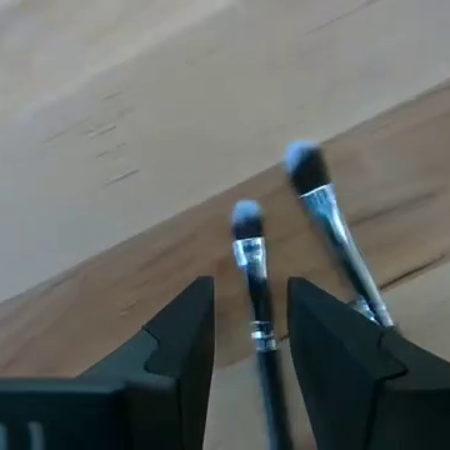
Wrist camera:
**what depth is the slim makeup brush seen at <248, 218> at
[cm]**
11.1 centimeters

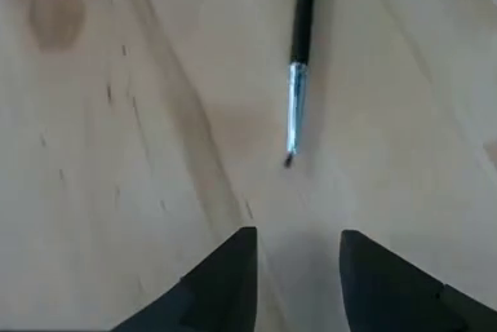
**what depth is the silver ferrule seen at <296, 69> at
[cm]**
14.2 centimeters

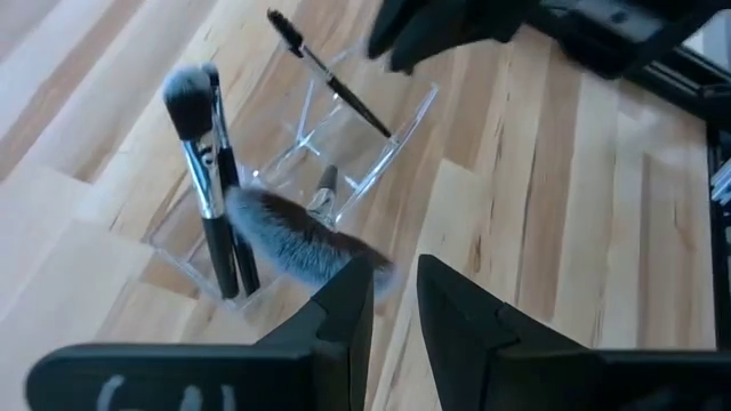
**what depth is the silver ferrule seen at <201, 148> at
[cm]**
16.1 centimeters

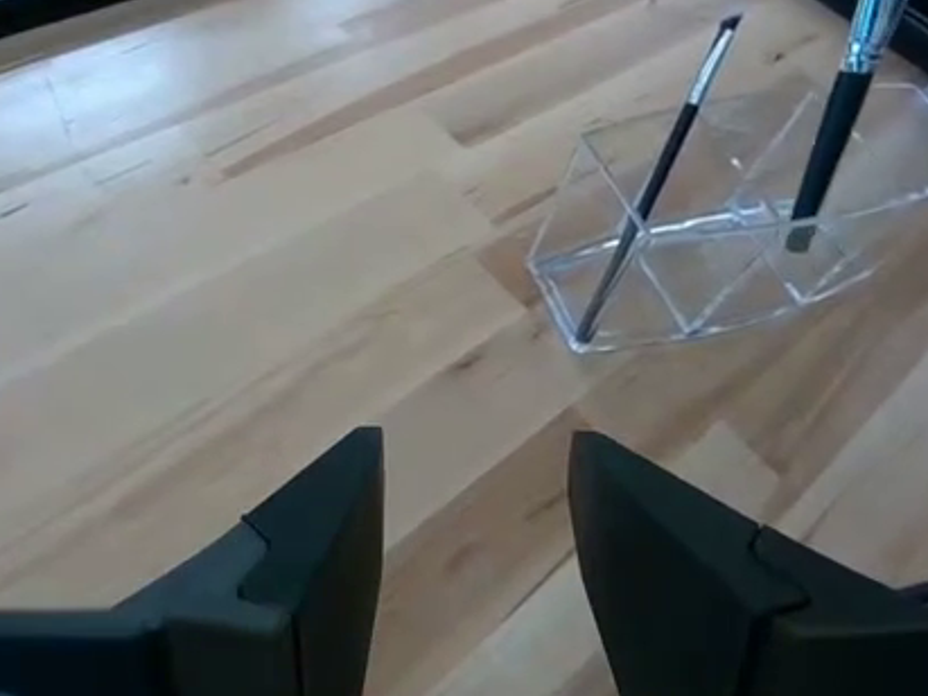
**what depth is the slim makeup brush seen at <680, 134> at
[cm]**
29.7 centimeters

